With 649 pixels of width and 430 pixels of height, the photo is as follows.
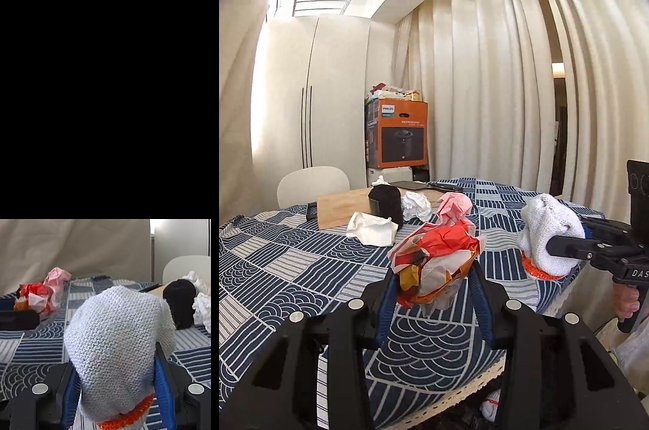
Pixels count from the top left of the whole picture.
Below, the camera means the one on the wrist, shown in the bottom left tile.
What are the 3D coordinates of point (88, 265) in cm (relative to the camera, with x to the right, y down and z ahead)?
(-6.6, -22.1, 78.4)

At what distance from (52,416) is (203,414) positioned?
55 millimetres

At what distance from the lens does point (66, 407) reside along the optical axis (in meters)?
0.08

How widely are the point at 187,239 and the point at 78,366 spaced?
1602 mm

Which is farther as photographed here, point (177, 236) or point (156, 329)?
point (177, 236)

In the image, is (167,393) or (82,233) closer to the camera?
(167,393)

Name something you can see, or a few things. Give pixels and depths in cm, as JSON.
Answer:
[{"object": "knitted glove", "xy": [119, 342], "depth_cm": 11.4}]

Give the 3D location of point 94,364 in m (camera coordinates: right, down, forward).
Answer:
(-0.006, 0.020, 0.109)

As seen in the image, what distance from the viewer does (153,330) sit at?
0.12 metres

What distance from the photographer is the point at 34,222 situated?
1.816 ft

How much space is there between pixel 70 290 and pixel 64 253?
5.39 inches

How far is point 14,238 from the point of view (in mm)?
529

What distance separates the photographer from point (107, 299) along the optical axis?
12.4 centimetres

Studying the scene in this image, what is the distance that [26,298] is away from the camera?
0.19m

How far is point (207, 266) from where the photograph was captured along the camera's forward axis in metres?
0.95

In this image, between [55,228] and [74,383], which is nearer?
[74,383]

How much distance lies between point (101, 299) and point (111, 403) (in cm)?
6.1

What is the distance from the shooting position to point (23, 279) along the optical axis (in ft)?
1.90
